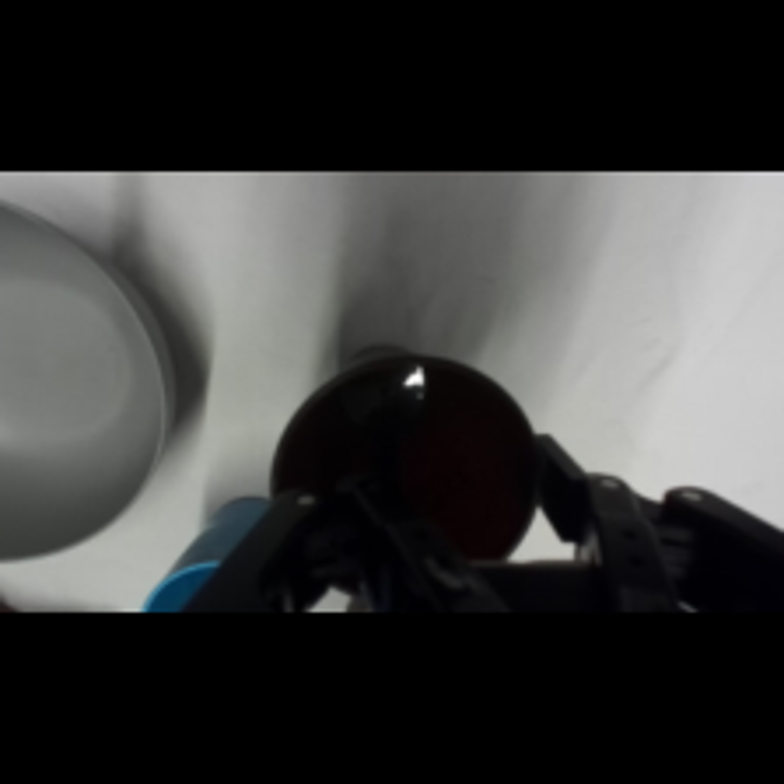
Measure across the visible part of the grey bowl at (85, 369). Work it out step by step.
Actual size ≈ 14.4 cm
Edge pixels: (87, 257), (87, 537)
Size in the image = 537 - 257 = 280 px
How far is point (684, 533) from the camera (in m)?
0.110
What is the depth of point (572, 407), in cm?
28.0
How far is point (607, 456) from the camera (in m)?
0.292
